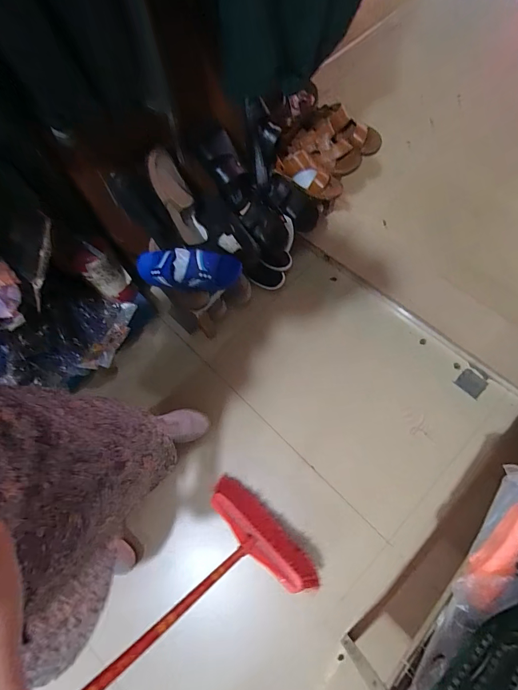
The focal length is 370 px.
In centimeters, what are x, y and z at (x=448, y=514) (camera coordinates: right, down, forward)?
(58.5, 52.5, 112.9)

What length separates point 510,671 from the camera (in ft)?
2.053

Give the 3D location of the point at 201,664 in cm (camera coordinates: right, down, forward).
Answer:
(-16.5, 91.7, 105.1)

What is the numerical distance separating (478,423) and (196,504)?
3.151ft

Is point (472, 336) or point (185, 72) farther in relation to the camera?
point (472, 336)

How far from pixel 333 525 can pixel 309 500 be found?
0.101 meters

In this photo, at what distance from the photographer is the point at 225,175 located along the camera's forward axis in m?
0.949

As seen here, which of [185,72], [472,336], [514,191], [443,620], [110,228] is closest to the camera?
[443,620]

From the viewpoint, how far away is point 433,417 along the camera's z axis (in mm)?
1212

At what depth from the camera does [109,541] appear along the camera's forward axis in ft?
2.516

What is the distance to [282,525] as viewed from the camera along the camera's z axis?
1090mm

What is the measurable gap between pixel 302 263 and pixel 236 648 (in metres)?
1.241

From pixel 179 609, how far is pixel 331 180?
1.140 meters

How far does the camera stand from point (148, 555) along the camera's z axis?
1.115 m

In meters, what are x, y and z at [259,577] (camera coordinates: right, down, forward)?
(0.001, 0.682, 1.071)

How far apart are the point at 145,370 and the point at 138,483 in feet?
1.993

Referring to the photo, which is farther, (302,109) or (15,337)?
(302,109)

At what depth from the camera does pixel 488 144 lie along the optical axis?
162.4 centimetres

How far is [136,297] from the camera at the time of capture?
122.9 cm

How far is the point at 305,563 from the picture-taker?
0.995 meters

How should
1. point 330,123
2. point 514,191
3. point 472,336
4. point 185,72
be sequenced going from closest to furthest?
1. point 185,72
2. point 330,123
3. point 472,336
4. point 514,191

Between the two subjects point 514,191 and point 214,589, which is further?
point 514,191

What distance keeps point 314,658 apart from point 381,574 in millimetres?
294
